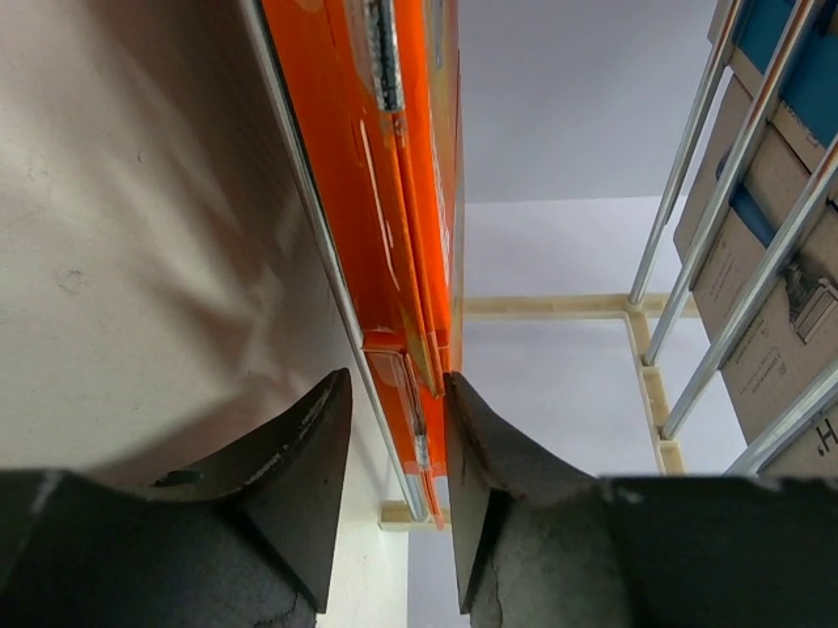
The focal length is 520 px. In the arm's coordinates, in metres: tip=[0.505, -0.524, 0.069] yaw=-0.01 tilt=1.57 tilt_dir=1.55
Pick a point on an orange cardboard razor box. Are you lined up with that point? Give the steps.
Orange cardboard razor box: at (371, 66)
Where the gripper would land if lowered straight down: (398, 379)
Gap right in the picture ~ -0.091 m
Gap up in the picture ~ -0.003 m
Picture right, in the arm's axes = (cos(yaw), sin(yaw)) = (cos(-0.01), sin(-0.01)) = (1.000, -0.010)
Picture up, in the arm's axes = (-sin(yaw), cos(yaw)) = (0.010, 1.000)
Move = gap right * picture right + gap up * picture up = -0.091 * (1.000, -0.010) + (-0.003) * (0.010, 1.000) = (-0.091, -0.002) m
Goal = tip + move = (0.505, -0.524) + (-0.091, -0.002) = (0.414, -0.526) m
Length of the move = sqrt((-0.091)**2 + (-0.002)**2) = 0.091 m
Lined up (within 0.02 m)? 0.091 >= 0.02, so no
